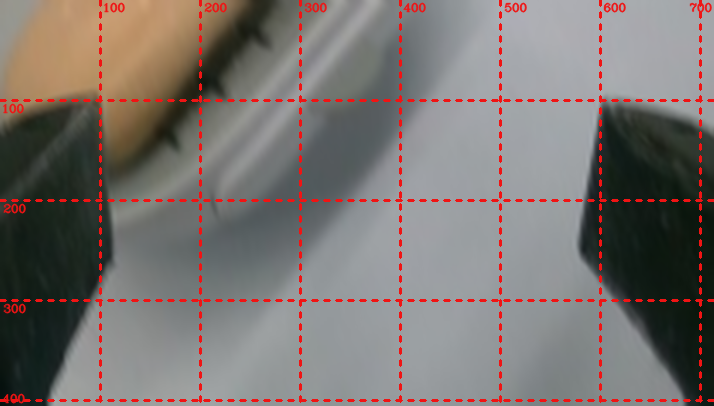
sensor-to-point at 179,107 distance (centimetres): 18.1
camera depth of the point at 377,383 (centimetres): 20.2
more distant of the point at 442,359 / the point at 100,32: point at 442,359
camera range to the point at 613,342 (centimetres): 20.2
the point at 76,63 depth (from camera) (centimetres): 16.7
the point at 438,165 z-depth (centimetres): 21.4
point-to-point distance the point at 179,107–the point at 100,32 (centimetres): 2.6
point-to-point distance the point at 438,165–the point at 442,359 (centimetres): 5.4
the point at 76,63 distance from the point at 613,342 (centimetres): 15.3
